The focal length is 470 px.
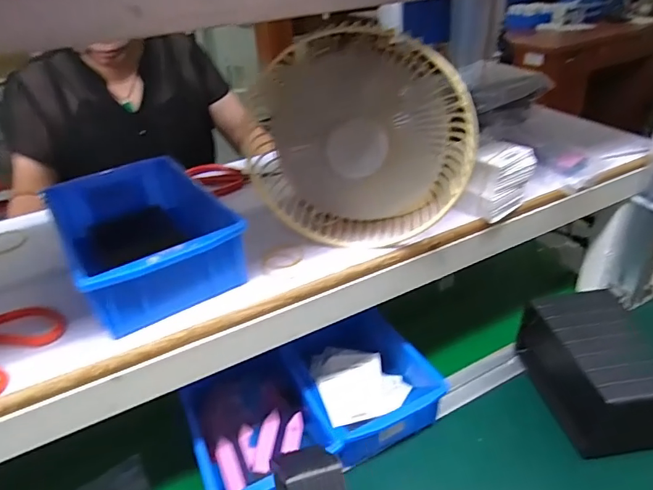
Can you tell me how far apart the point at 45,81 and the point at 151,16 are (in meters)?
0.744

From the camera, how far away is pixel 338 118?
17.68 inches

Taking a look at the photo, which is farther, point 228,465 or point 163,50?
point 163,50

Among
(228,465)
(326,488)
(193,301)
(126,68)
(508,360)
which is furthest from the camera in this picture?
(126,68)

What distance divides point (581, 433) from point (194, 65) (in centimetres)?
95.0

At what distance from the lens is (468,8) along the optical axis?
754 mm

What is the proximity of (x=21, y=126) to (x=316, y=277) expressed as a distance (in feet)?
2.569

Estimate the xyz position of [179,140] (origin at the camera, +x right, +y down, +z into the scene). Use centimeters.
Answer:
(-31.2, -22.3, 100.2)

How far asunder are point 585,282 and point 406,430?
0.379m

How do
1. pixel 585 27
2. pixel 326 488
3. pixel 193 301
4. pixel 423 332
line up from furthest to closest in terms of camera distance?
pixel 585 27, pixel 423 332, pixel 193 301, pixel 326 488

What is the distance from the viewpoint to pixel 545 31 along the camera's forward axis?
2.438 m

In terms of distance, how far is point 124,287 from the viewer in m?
0.347

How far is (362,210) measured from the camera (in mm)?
486

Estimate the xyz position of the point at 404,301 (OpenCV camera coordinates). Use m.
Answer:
(0.174, 0.126, 1.049)

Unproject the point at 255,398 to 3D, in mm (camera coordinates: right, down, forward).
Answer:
(-89, 191, 585)

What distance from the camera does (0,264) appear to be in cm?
49.5

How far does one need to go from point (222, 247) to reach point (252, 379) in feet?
0.894

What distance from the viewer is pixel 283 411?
0.539m

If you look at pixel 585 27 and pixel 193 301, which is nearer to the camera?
pixel 193 301

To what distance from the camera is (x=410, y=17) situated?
778 mm

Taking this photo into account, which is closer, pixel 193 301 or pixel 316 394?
pixel 193 301

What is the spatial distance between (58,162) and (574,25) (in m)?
2.532

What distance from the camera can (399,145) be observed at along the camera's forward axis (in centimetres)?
45.3
